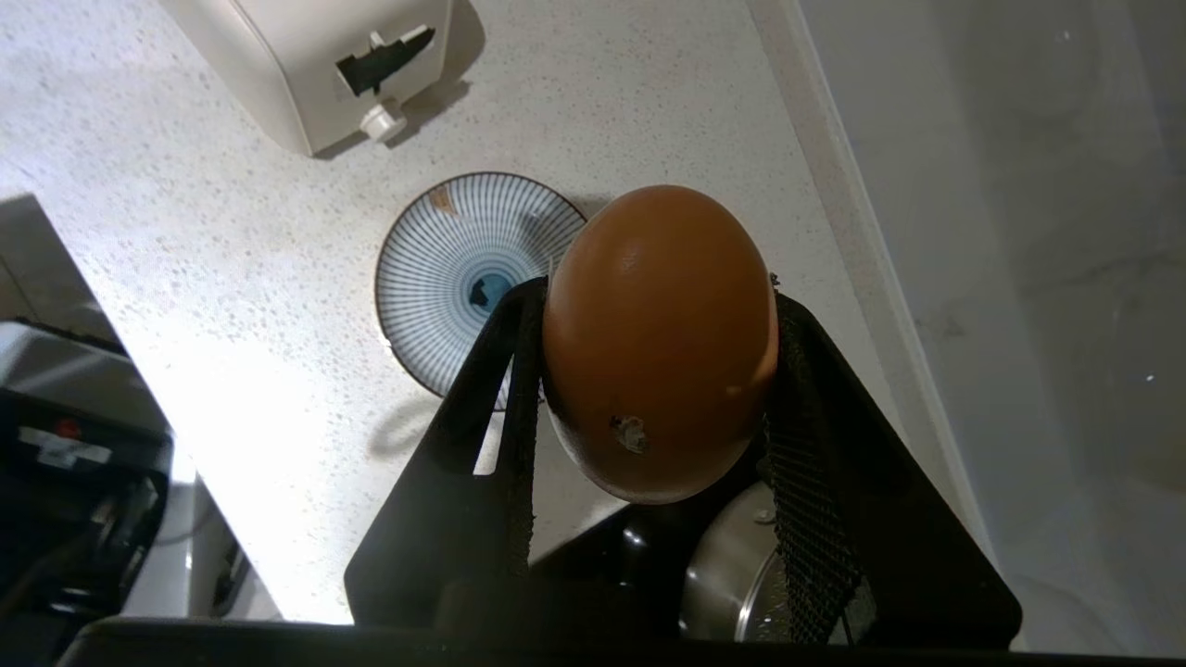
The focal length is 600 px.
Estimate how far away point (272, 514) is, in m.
0.406
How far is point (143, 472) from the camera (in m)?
0.860
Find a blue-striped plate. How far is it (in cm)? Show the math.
Pixel: (479, 237)
Edges: (390, 341), (529, 180)
Size in pixels = √((529 - 390)² + (341 - 180)²) = 213 px
Actual size ≈ 15.4 cm
Distance from the camera = focal length × actual size / size in pixels = 600 × 15.4 / 213 = 43.4 cm
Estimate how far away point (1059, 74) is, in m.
0.400
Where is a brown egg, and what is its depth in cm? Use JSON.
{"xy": [632, 441], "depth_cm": 10.3}
